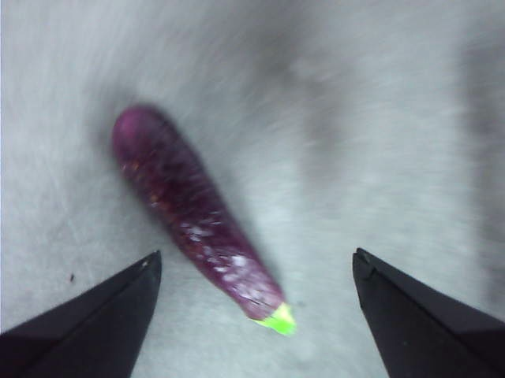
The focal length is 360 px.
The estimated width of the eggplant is 3.9 cm.
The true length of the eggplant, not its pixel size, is 17.8 cm.
